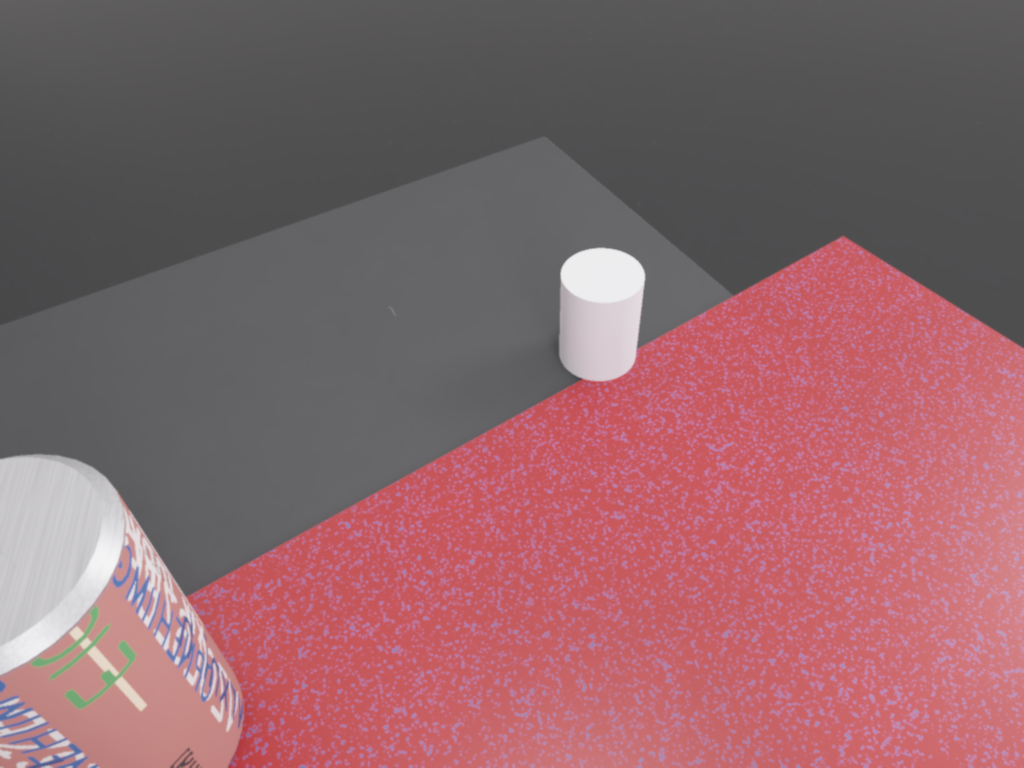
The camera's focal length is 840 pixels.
Depth to the cylinder at x=600, y=313, please. (Unit: centimetres) Use a full sentence.
The photo places the cylinder at x=600, y=313 at a depth of 36.8 cm.
Which one's nearer, the spot at x=181, y=146 or the spot at x=934, y=220? Use a full sentence.
Comparing the spot at x=181, y=146 with the spot at x=934, y=220, the nearer to the camera is the spot at x=934, y=220.
Is it the case that the spot at x=819, y=646 is closer to the camera than the spot at x=168, y=605? Return a boolean.
False
